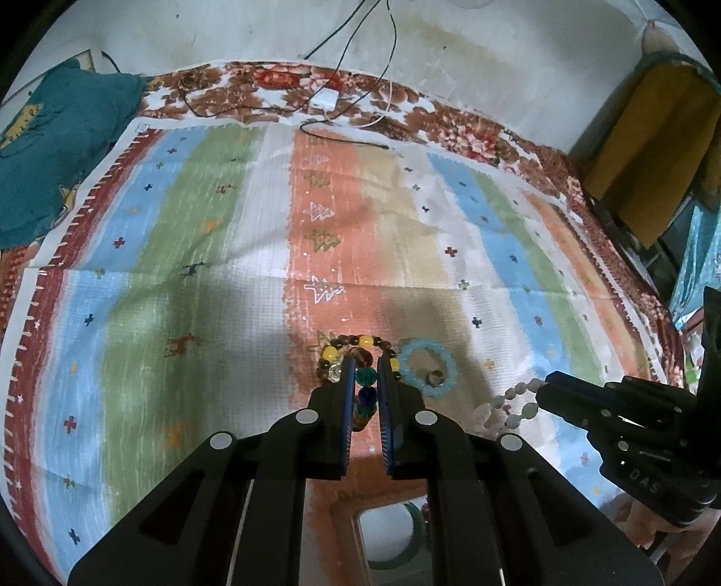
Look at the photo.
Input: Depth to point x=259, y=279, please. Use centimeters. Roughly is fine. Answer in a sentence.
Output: Point x=259, y=279 sits 28 centimeters from the camera.
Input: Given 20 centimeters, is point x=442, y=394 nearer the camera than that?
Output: Nope
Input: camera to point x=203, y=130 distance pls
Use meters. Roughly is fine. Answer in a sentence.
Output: Point x=203, y=130 sits 0.42 meters from the camera.
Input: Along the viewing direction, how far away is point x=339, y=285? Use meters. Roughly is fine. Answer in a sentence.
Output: The range from the camera to point x=339, y=285 is 0.31 meters.
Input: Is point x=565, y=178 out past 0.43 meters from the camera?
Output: Yep
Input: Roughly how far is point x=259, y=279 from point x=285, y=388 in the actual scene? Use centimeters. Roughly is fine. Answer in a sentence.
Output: As the crow flies, point x=259, y=279 to point x=285, y=388 is 12 centimeters.
